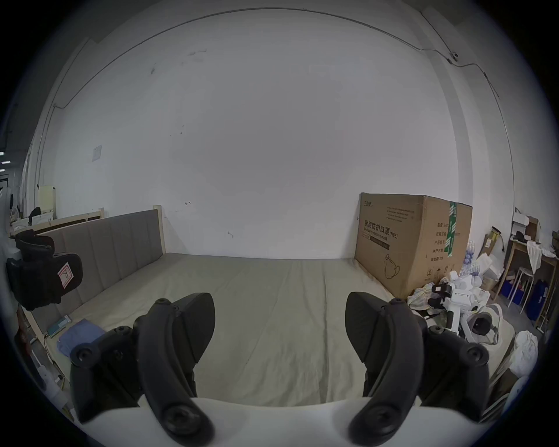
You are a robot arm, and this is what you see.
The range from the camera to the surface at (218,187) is 106.2 centimetres.
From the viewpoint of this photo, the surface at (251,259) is 110.3 centimetres away.
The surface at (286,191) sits 107.6 centimetres from the camera.
